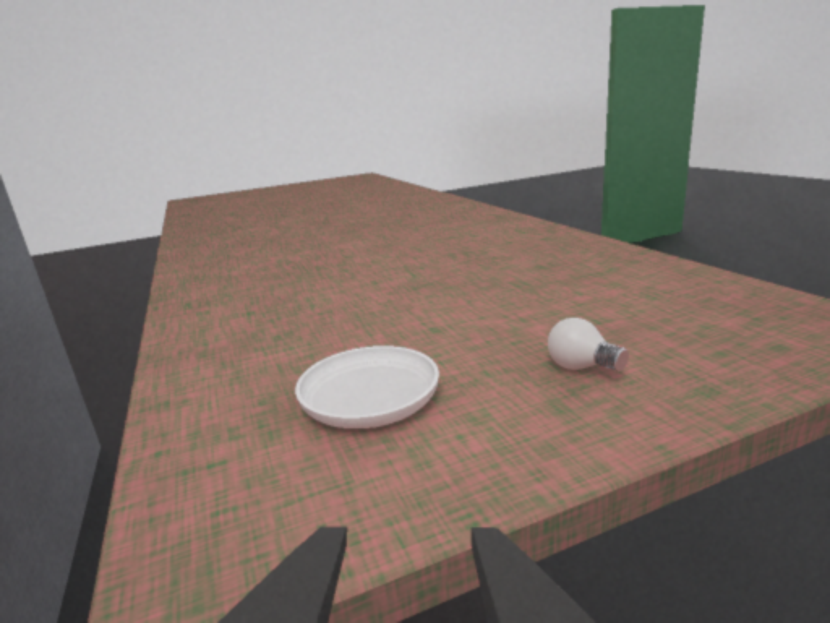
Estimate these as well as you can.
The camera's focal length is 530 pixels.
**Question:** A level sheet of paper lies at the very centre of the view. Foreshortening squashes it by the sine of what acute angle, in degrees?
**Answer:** 22

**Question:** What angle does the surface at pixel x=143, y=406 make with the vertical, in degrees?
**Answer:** 90

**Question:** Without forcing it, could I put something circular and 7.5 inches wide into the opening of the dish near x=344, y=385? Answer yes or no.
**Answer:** no

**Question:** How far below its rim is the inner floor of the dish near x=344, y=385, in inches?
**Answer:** 0.5

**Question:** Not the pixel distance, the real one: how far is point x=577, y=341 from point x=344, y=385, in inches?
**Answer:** 6.7

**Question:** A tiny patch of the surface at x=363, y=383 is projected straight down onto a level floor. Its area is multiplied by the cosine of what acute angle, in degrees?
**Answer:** 0

